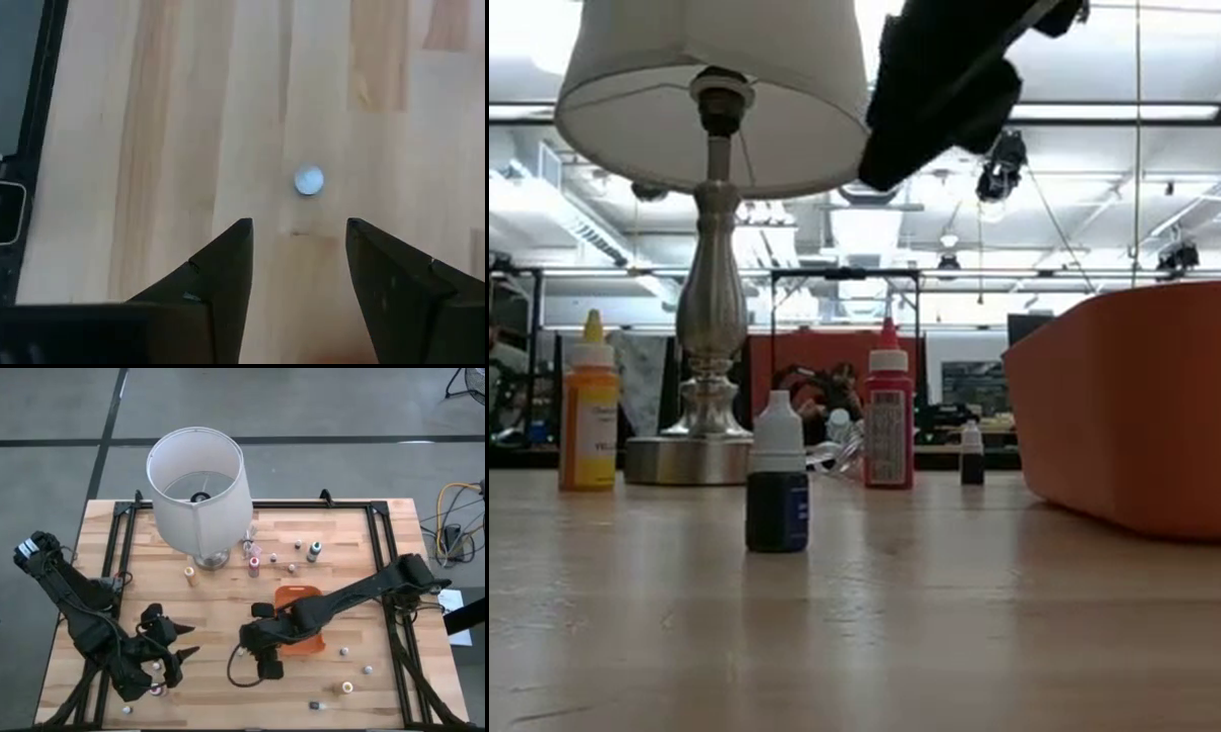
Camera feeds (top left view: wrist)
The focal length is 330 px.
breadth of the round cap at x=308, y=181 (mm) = 21
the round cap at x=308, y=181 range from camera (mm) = 231
